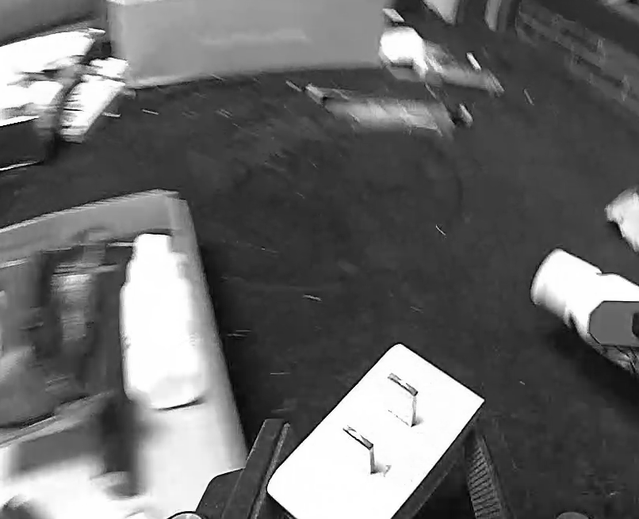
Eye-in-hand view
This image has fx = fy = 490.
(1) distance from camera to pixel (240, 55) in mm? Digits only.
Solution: 465
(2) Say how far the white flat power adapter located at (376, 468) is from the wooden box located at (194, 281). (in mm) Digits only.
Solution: 143
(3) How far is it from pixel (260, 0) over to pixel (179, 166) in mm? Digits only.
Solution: 206
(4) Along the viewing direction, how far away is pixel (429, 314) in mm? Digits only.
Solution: 248
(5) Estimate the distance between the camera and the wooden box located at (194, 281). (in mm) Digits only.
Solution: 211
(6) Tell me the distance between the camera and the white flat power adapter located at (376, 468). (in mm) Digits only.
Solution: 89
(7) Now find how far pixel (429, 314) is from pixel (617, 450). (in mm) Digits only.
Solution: 120
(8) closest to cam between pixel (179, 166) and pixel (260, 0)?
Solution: pixel (179, 166)
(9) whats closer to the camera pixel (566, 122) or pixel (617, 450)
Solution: pixel (617, 450)
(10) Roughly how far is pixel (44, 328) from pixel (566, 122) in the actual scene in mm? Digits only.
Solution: 500
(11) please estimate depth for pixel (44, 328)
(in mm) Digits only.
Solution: 182
